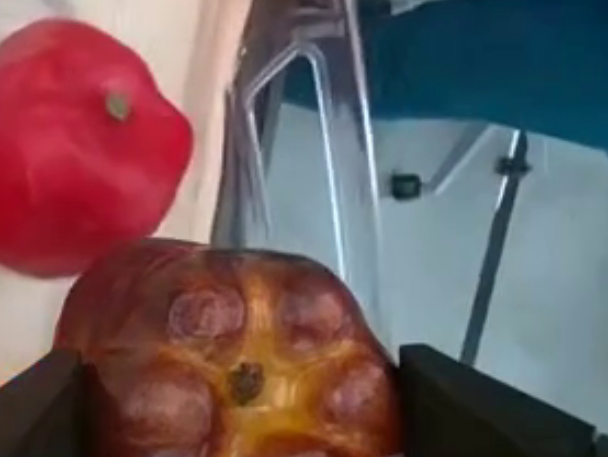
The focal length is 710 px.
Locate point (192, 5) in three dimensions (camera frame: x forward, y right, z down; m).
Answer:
(0.252, -0.040, -0.079)

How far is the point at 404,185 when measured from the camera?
1.647 m

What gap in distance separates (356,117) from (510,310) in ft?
6.239

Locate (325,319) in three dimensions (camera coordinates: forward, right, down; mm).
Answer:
(104, 3, 13)

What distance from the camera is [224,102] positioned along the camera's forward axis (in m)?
0.269

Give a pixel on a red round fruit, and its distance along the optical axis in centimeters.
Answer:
(62, 148), 16.2 centimeters

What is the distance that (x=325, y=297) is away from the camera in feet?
0.351

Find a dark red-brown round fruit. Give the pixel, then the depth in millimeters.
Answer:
(231, 427), 93 millimeters

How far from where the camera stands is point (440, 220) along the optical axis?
1749mm

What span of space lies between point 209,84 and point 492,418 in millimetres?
202

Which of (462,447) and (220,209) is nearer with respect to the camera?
(462,447)

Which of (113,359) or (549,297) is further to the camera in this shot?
(549,297)

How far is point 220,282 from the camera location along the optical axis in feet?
0.335

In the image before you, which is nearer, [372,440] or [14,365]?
[372,440]

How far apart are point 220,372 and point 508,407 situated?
36mm

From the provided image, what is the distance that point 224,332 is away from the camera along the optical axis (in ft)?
0.321

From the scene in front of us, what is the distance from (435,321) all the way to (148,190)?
5.588ft

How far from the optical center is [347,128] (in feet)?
0.564

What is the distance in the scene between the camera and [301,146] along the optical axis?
0.300m
